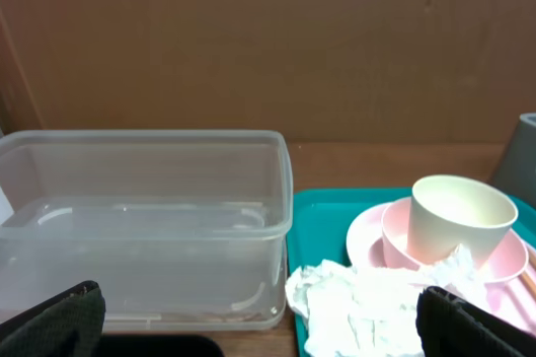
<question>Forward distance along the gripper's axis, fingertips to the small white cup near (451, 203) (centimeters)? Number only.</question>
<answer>18.9</answer>
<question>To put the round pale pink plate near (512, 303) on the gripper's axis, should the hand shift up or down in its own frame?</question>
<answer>down</answer>
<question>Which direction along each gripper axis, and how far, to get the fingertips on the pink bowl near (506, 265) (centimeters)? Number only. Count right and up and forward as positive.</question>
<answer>(21.5, -11.8, 15.6)</answer>
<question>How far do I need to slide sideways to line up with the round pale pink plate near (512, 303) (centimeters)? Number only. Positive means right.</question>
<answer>21.8</answer>
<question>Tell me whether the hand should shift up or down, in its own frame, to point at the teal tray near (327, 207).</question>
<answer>down</answer>
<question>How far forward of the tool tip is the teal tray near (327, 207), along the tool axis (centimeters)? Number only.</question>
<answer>29.6</answer>
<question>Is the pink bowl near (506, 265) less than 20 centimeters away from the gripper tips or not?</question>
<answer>no</answer>
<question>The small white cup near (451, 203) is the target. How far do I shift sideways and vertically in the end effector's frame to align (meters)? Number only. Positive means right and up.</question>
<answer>(0.172, -0.075)</answer>
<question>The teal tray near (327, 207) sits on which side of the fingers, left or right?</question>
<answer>right</answer>
